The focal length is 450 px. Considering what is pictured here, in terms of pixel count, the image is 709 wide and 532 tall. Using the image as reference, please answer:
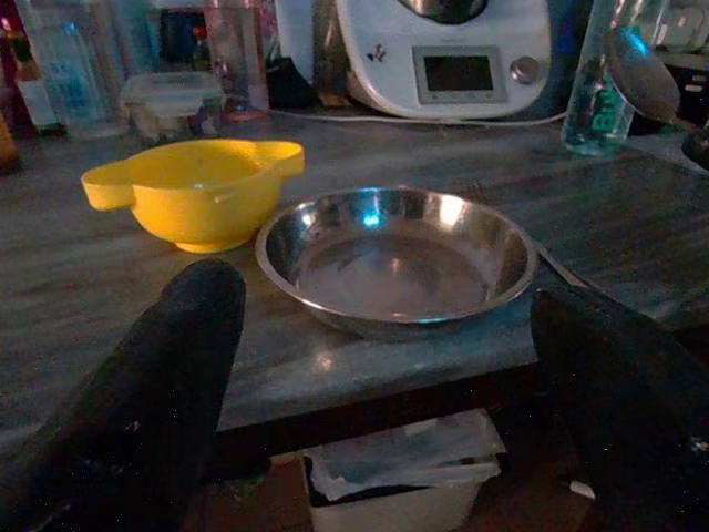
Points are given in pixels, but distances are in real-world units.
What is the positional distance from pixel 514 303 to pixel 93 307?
0.768ft

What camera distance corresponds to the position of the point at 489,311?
204mm

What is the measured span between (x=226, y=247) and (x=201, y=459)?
0.746ft

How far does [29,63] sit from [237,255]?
1.370 feet

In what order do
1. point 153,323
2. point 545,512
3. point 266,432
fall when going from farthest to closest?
point 545,512 → point 266,432 → point 153,323

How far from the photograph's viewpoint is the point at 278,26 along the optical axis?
0.648 meters

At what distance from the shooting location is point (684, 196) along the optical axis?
0.392m

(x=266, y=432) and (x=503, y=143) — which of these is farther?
(x=503, y=143)

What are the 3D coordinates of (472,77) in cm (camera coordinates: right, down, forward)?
(14.7, -24.1, 57.3)

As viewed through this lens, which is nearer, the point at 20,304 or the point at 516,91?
the point at 20,304

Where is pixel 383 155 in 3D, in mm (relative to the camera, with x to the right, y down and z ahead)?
(28, -117, 483)

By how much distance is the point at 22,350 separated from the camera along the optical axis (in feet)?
0.711

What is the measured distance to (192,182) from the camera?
0.330 m

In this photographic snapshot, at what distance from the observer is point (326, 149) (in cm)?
49.8

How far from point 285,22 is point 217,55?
0.137 meters

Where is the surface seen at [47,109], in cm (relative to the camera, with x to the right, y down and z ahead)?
(-36.1, -18.1, 51.8)

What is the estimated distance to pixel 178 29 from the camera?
62.5 centimetres

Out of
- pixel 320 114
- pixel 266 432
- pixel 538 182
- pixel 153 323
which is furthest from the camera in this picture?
pixel 320 114

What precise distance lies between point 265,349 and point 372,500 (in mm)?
539

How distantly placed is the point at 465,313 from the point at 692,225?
0.257m

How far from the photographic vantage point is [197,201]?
25.8cm

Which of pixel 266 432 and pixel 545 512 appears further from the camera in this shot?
pixel 545 512

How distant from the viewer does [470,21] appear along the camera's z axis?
0.589 m
